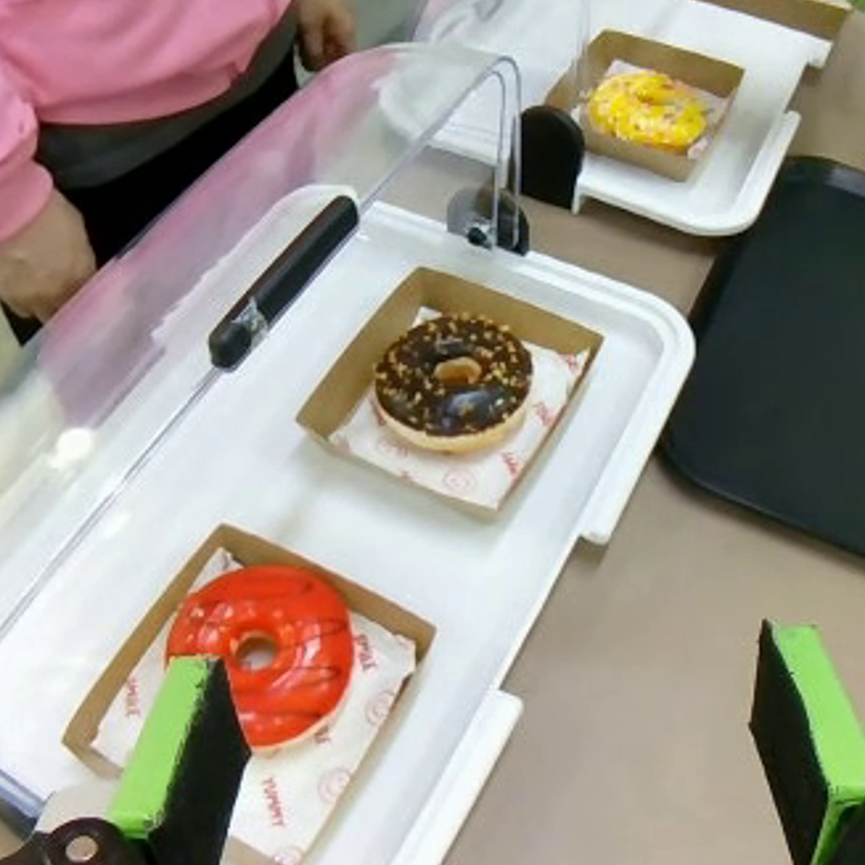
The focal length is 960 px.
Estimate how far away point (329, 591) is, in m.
0.468
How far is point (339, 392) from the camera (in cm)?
55.4
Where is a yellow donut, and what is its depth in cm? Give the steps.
Location: (644, 109)
Endpoints: (593, 93), (705, 125)
Span in pixels = √((705 - 593)² + (125 - 93)²) = 116 px
Real span ≈ 9.2 cm
Depth = focal length × real span / span in pixels = 960 × 9.2 / 116 = 76.1 cm
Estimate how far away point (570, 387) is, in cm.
57.0
